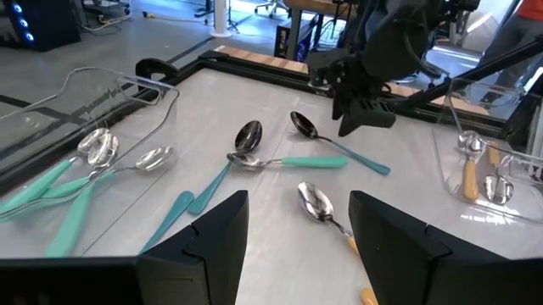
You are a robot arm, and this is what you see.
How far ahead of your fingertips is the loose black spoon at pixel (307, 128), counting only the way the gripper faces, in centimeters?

38.7 centimeters ahead.

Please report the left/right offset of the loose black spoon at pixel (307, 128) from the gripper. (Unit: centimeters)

That's 4.8 centimeters right.

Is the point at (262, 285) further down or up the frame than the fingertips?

In the frame, the point at (262, 285) appears further down.

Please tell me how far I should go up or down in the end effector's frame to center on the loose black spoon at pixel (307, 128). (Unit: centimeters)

Move 6.9 centimeters down.

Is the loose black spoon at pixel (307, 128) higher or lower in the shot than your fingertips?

In the shot, the loose black spoon at pixel (307, 128) appears higher than the fingertips.

